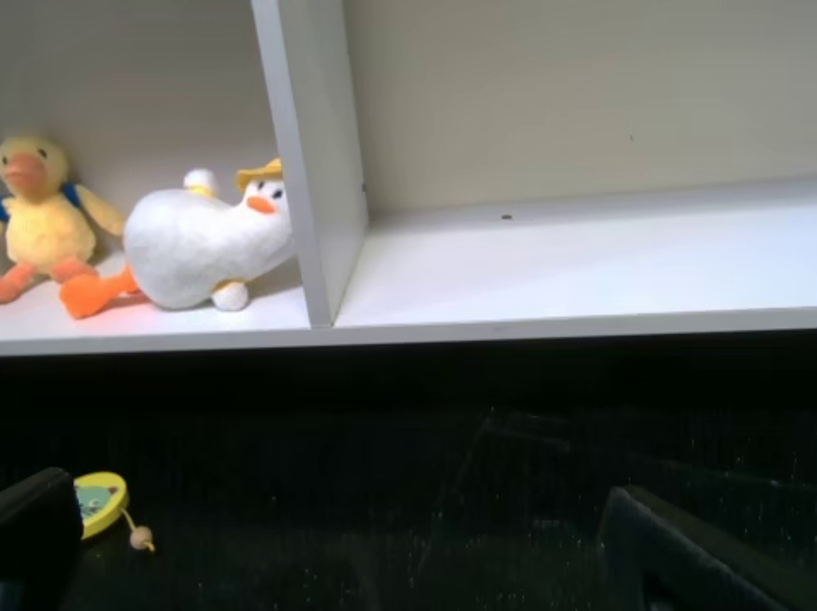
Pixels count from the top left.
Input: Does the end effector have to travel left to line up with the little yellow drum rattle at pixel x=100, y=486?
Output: yes
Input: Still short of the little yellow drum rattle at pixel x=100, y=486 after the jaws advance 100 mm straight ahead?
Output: yes
